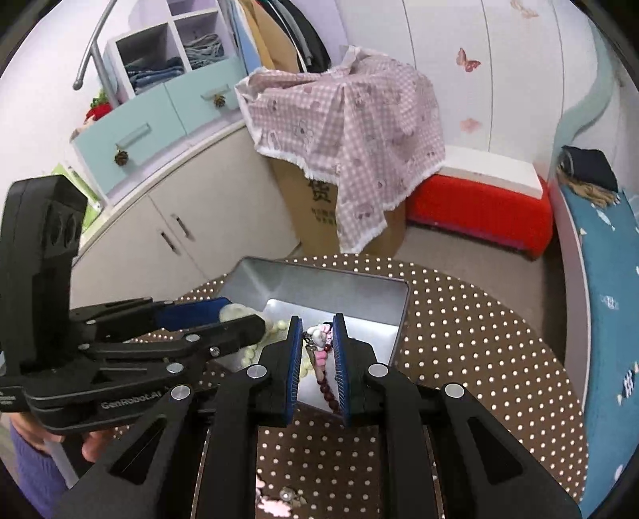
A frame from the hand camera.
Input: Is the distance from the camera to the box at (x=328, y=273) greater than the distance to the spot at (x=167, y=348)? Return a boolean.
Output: true
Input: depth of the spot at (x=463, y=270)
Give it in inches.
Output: It's about 40.7 in away.
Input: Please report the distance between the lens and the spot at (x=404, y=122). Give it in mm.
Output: Approximately 764 mm.
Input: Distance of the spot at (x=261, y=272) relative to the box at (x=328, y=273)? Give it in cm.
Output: 6.8 cm or so.
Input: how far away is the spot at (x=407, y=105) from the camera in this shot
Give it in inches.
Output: Approximately 30.1 in.
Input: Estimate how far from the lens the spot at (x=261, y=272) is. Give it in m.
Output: Roughly 0.217 m.
